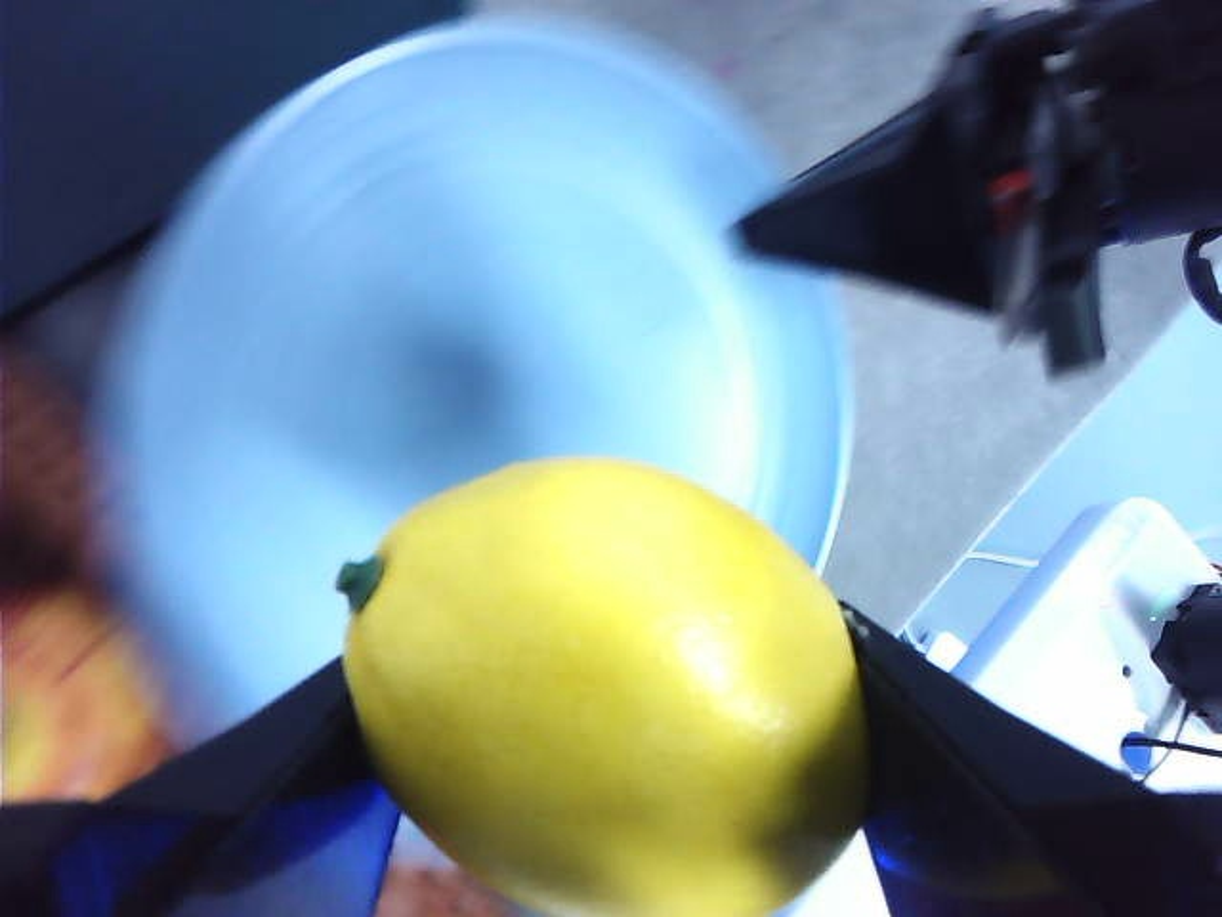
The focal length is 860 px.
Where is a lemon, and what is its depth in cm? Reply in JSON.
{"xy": [608, 684], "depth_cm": 8.6}
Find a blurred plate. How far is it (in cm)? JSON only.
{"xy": [480, 344], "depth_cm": 25.0}
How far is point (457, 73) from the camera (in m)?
0.224
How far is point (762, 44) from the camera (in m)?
0.429
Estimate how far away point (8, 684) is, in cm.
22.7
